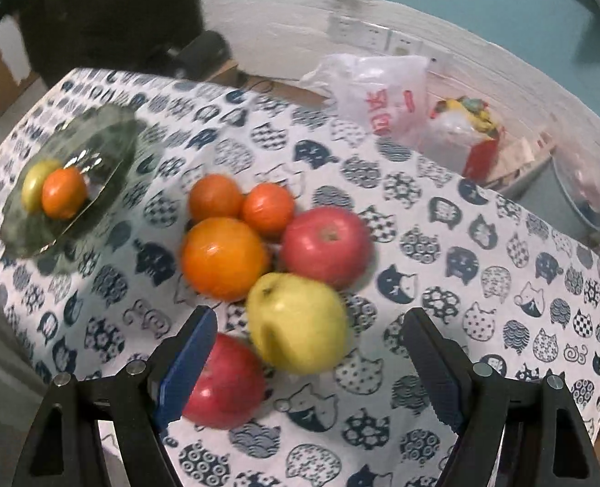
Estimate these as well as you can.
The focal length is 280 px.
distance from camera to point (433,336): 87 mm.
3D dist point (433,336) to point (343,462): 165 mm.
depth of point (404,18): 499 mm.
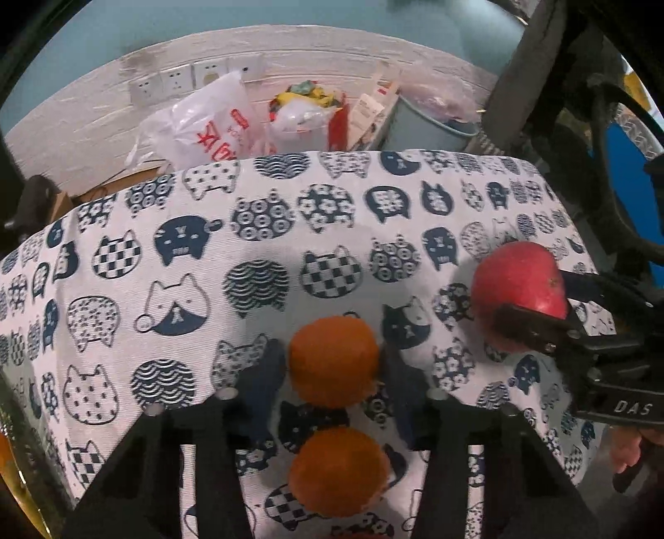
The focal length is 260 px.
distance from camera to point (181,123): 382 mm.
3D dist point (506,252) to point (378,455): 132 mm.
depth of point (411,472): 122 mm.
